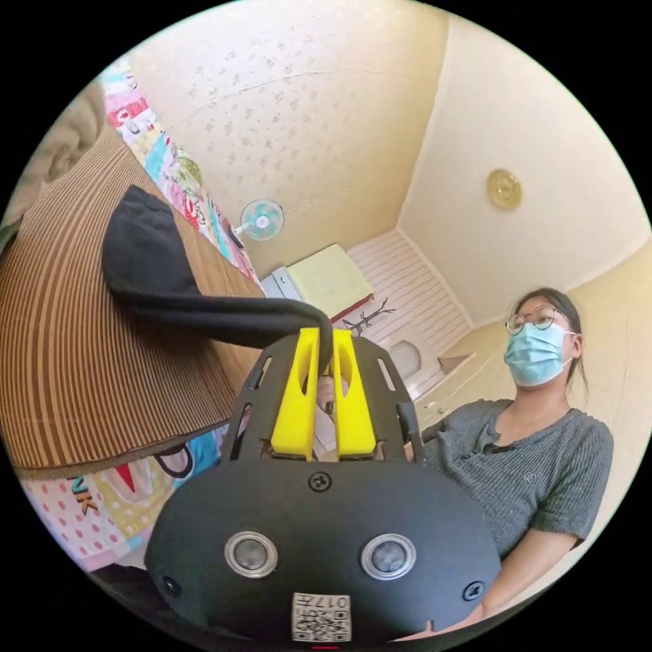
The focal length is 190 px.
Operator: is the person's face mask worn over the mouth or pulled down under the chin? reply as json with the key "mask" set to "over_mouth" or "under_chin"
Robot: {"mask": "over_mouth"}
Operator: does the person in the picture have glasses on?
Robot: yes, they do
Operator: Which of these is closer to the viewer: the small fan @ x=261, y=219 or pixel x=394, y=342?
Robot: The small fan @ x=261, y=219.
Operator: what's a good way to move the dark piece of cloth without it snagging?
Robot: grip it firmly and lift it clear
Operator: How far do you reckon the small fan @ x=261, y=219 is from pixel x=394, y=342? [metres]
Robot: ~2.41 meters.
